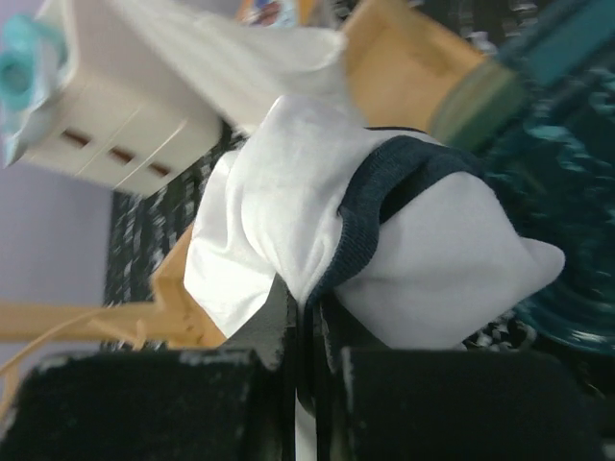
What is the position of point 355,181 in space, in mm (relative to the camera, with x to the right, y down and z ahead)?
(15, -19, 132)

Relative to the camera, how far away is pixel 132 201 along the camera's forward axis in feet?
2.85

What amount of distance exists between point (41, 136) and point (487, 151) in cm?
64.9

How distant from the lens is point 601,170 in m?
0.33

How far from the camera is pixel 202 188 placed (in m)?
0.70

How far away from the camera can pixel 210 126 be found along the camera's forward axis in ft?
2.31

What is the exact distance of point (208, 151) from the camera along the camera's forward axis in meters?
0.72

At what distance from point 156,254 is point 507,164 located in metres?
0.64

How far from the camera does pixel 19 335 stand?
42.4 centimetres

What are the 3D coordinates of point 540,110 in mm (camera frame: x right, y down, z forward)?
(224, -121, 364)

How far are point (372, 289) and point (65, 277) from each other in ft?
3.07

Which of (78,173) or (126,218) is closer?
(78,173)

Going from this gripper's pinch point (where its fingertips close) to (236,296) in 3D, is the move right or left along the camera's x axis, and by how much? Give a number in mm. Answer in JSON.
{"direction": "left", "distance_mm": 28}

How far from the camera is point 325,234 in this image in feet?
0.40

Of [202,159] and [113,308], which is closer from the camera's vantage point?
[113,308]

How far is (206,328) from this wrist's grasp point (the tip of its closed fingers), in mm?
488

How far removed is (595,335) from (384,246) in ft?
0.69

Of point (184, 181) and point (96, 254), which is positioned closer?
point (184, 181)

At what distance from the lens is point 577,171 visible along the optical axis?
0.34 metres

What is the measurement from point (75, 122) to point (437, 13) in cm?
55.6

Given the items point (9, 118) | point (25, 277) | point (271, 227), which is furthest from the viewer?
point (25, 277)

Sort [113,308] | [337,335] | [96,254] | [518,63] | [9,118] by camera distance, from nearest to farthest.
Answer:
[337,335] < [518,63] < [113,308] < [9,118] < [96,254]

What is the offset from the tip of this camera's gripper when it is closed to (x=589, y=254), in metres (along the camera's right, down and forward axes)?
(0.237, -0.003, 0.166)

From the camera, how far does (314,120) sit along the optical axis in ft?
0.49

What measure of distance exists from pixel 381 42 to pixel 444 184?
0.44 meters

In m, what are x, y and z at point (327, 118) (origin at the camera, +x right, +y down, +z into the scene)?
(0.006, -0.046, 0.150)

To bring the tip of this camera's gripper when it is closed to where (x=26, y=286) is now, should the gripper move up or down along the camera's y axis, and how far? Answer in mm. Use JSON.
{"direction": "down", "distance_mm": 91}
